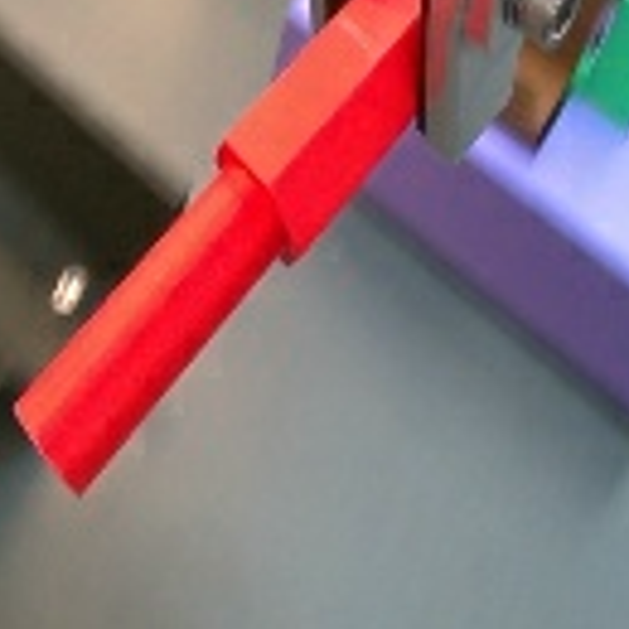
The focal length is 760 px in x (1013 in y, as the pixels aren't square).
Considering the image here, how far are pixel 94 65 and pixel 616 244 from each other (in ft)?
0.866

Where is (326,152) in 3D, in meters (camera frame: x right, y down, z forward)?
(0.002, -0.022, 0.133)

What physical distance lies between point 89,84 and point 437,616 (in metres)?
0.249

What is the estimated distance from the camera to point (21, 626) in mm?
230

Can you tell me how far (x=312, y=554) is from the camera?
0.270 m

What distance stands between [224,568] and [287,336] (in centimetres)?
8.8

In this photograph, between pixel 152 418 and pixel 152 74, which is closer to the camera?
pixel 152 418

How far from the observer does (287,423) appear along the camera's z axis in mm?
298

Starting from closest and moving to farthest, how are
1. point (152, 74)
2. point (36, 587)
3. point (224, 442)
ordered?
1. point (36, 587)
2. point (224, 442)
3. point (152, 74)

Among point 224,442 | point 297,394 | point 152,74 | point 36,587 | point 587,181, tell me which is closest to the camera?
point 36,587

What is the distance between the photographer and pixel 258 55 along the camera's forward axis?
0.434 m

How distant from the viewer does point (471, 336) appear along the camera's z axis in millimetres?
357

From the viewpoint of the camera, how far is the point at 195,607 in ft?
0.813

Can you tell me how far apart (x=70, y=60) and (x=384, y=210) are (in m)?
0.168

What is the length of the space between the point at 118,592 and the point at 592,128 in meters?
0.291

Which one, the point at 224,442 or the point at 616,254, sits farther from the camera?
the point at 616,254

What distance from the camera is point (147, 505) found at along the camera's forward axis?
0.261 meters

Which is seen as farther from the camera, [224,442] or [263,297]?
[263,297]

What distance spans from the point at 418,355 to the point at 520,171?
0.263 feet

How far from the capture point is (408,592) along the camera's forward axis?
27.3cm

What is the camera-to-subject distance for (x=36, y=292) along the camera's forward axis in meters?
0.286

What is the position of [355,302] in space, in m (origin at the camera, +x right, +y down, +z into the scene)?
(0.019, -0.005, 0.346)

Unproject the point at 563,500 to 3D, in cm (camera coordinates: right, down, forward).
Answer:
(10.5, 5.8, 31.7)
